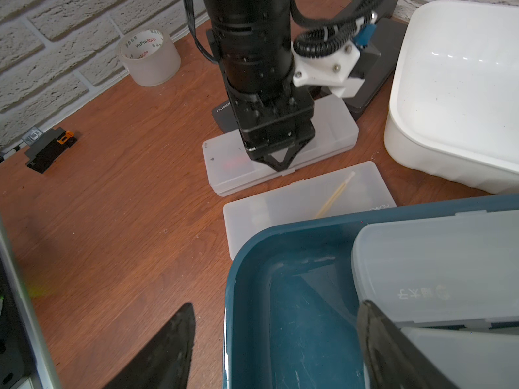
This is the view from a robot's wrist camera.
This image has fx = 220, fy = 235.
> Still short of the black case seen at column 224, row 115 after the jaws advance 0.2 metres straight ahead?
(1) Yes
(2) No
(1)
> What move in the plane at right angles to the fingers makes the tool tip face the frosted case seen at column 332, row 133 head-on?
(1) 0.070 metres left, 0.020 metres up
(2) 0.070 metres right, 0.020 metres up
(2)
> Is the black case seen at column 224, row 115 on the gripper's line, within 0.04 metres?
(1) Yes
(2) No
(2)
> How much lateral travel brings the tool tip in line with the thin stick seen at column 335, row 197?
(1) 0.068 metres left
(2) 0.068 metres right
(2)
> how far forward must the claw go to be level with the frosted case seen at column 332, row 133
(1) 0.389 metres
(2) 0.233 metres
(3) 0.140 metres
(2)
> How much further along its pointing direction must the tool tip go to reach the level of the thin stick seen at column 335, row 197?
(1) 0.108 metres
(2) 0.066 metres
(3) 0.177 metres
(3)
